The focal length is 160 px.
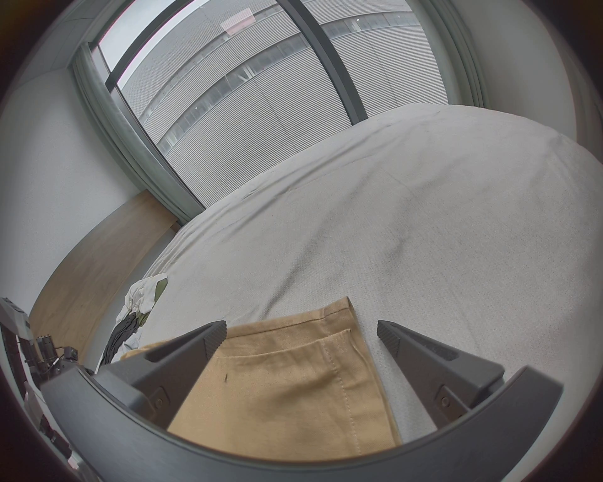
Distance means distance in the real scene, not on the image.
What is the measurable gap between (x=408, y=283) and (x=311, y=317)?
0.271ft

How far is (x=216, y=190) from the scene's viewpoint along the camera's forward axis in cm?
116.2

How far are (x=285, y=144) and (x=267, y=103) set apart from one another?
30.0cm

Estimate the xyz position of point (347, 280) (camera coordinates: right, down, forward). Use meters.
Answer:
(0.042, 0.034, 0.140)

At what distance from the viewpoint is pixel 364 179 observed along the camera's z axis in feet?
0.844

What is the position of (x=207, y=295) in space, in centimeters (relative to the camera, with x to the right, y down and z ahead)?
(-16.2, 9.2, 25.0)

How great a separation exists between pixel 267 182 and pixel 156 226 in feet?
3.388

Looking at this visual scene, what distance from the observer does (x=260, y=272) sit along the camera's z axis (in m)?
0.218

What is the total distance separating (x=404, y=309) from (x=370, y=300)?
2.7 centimetres

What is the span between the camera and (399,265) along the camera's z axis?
123 millimetres

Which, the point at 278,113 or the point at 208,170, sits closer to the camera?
the point at 278,113

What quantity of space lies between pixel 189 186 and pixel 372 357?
151.5 cm

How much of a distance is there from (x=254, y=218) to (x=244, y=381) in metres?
0.332

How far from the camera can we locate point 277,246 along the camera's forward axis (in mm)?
245

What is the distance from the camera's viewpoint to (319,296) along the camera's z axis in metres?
0.144

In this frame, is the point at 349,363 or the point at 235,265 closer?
the point at 349,363

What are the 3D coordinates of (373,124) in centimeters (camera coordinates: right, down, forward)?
(31.8, -51.4, 57.5)

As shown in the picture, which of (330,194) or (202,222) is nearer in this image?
(330,194)

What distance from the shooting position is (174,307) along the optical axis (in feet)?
0.956

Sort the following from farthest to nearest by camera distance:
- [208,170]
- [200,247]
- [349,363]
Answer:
[208,170] → [200,247] → [349,363]

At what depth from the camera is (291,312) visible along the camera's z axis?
0.146 meters

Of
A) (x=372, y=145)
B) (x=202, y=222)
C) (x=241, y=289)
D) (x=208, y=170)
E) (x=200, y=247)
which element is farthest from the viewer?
(x=208, y=170)

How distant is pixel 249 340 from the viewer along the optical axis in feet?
0.445
